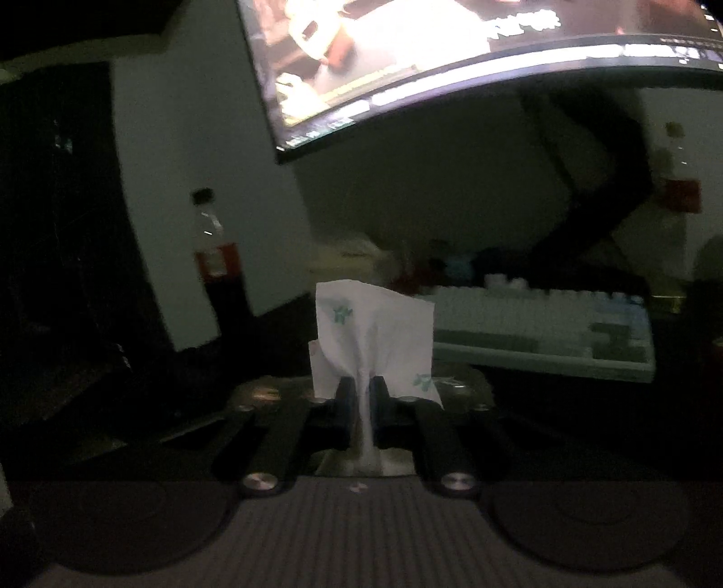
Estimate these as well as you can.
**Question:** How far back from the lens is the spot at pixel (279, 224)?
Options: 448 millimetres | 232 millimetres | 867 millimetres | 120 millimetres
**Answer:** 867 millimetres

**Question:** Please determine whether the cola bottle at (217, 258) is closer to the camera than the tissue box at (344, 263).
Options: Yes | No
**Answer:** Yes

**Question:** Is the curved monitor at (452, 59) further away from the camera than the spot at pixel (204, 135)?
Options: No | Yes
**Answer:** No

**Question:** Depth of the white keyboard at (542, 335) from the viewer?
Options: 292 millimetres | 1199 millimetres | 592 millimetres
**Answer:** 292 millimetres

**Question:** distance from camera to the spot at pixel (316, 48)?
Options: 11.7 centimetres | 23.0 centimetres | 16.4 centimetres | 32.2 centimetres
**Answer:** 32.2 centimetres

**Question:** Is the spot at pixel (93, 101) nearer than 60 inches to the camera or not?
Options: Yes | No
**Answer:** Yes

